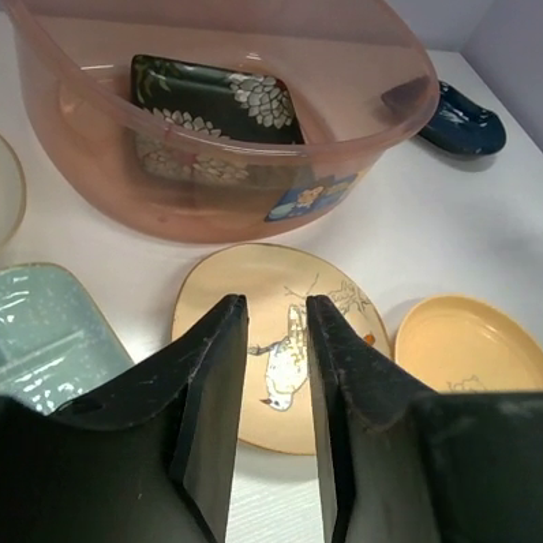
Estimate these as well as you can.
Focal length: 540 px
### What's the left-right separation from the fingertips to the mint-green plate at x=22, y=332? Round it.
left by 8 in

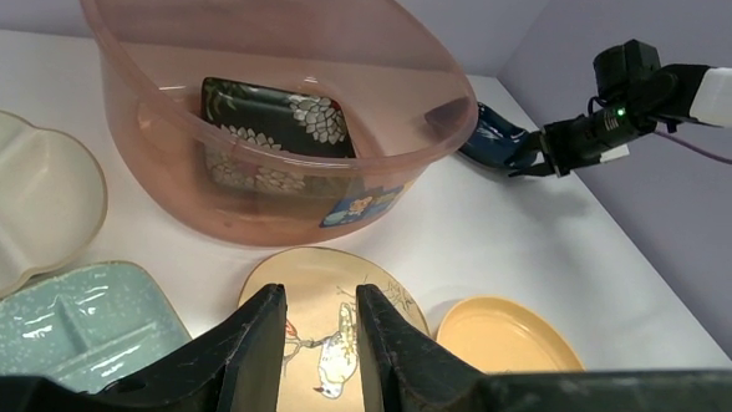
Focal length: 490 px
### What's the left-right separation from the fingertips to the mint-green plate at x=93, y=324? Round it.
left by 7 in

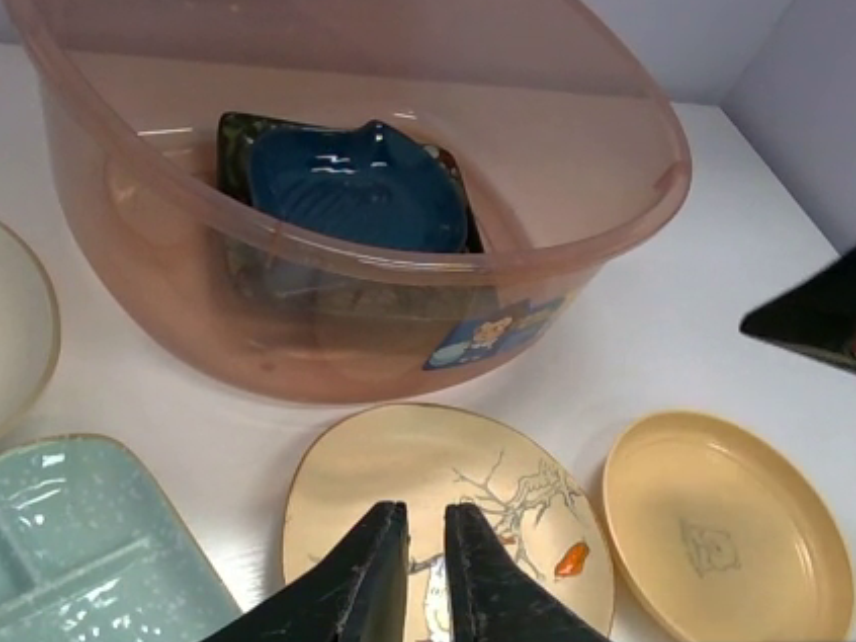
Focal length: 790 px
### What's the left-right separation from the fingertips to the mint-green plate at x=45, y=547? Round it.
left by 7 in

